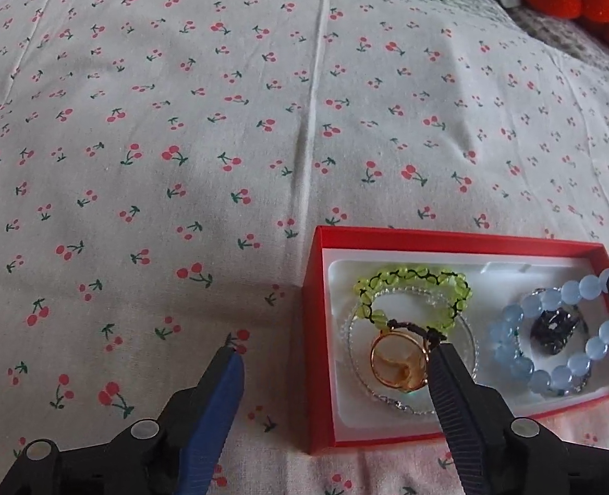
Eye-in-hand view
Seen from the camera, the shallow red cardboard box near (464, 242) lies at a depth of 0.18 m.
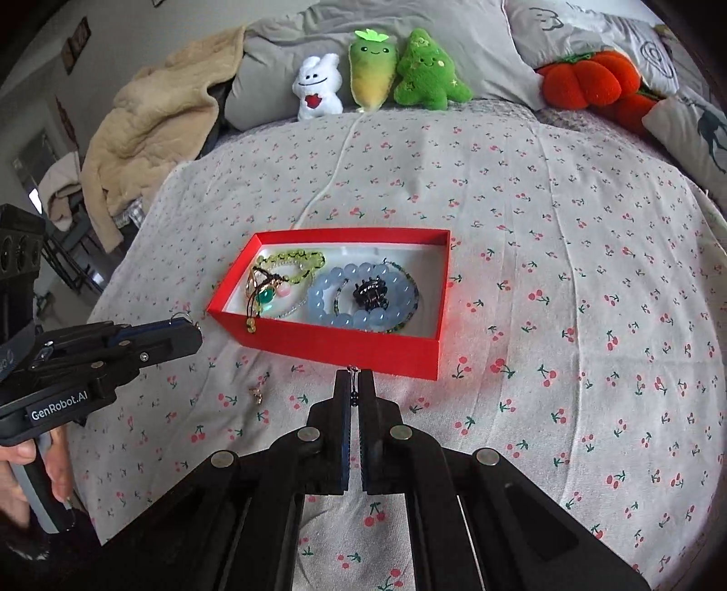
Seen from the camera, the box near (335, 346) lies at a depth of 0.18 m.
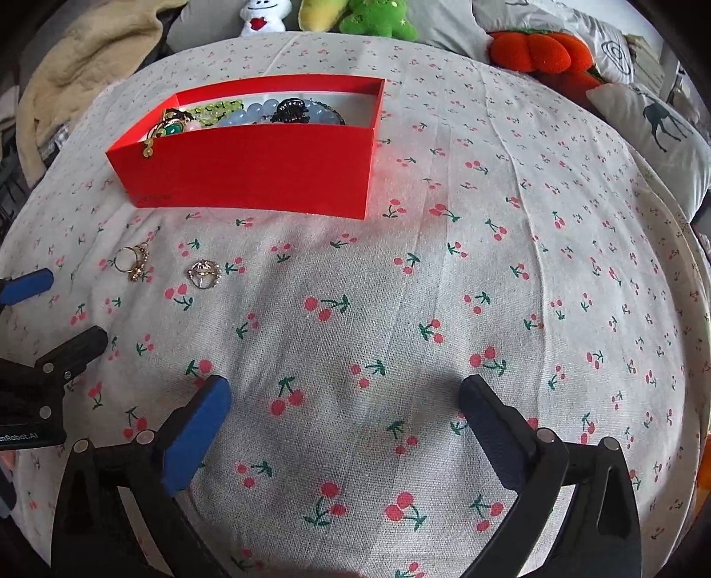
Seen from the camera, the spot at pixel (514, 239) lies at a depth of 0.14 m.
